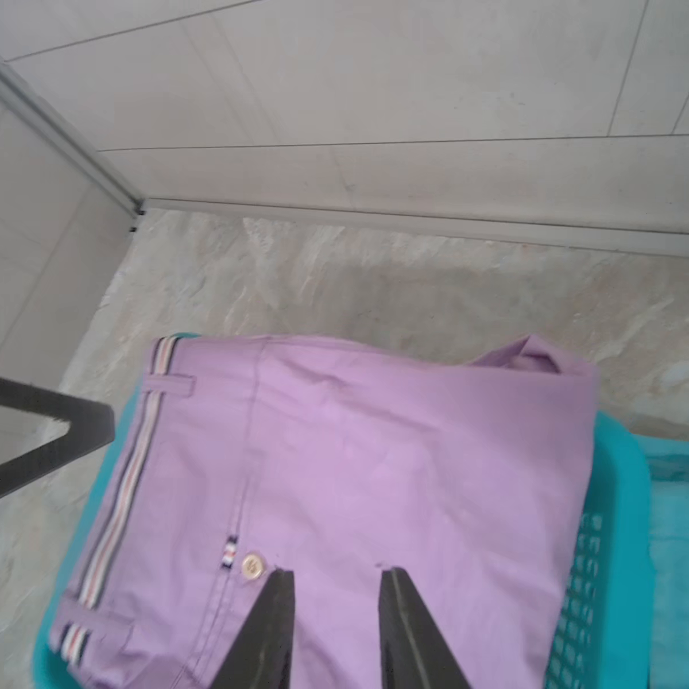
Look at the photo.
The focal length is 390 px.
[request] left/right distance from the fingertips to the lilac cloth located at [369, 465]
Report lengths in millimetres. Roughly is fine. Answer in a sentence.
[reply] The arm's lateral step to align the jaws with the lilac cloth located at [369, 465] is 15 millimetres right.
[request] Please report the distance between the lens and the lilac cloth located at [369, 465]. Report lengths in millimetres. Roughly is fine. Answer in a sentence.
[reply] The camera depth at the lilac cloth located at [369, 465] is 235 millimetres.
